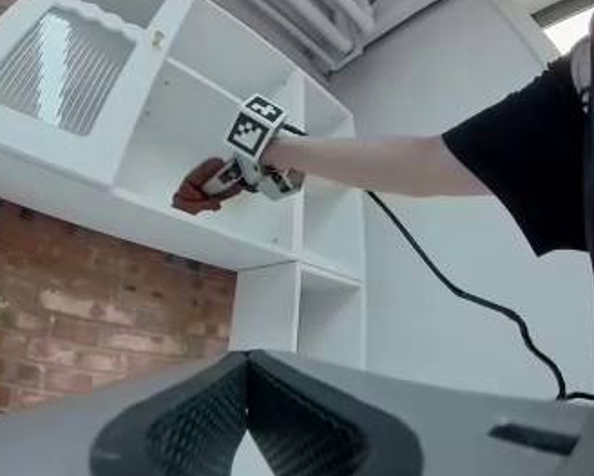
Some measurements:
**I need to know: is the spot at [174, 362] nearer the camera than the spot at [26, 96] is? Write 1 for yes and 0 for no.**
0

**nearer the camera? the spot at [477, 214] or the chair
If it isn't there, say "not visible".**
not visible

**Check whether the distance from the camera to the spot at [153, 118] exceeds 30 cm. Write 1 for yes and 0 for no.**
1

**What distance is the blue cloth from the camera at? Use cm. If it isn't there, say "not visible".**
not visible

**Find the cloth. Give the pixel, then the depth in cm. If it isn't there, say "not visible".**
[198, 192], 47.6 cm

